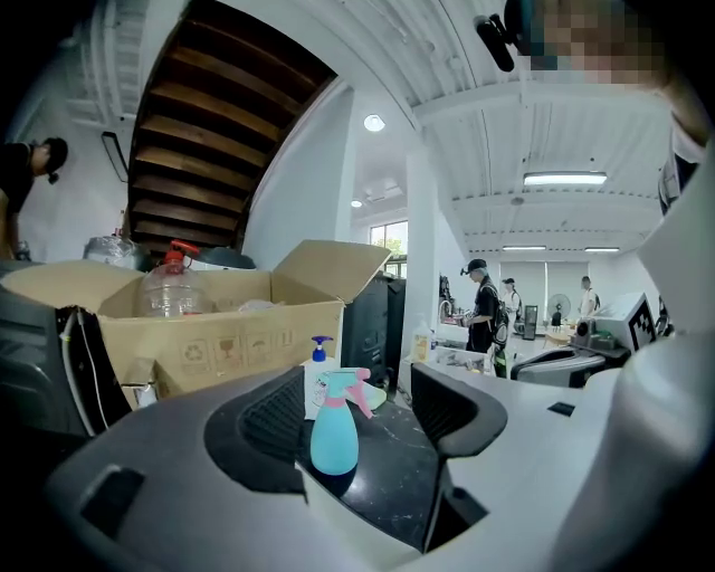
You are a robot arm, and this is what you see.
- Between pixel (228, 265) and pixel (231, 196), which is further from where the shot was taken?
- Pixel (231, 196).
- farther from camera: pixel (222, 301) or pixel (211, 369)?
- Pixel (222, 301).
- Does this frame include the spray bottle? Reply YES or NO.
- YES.
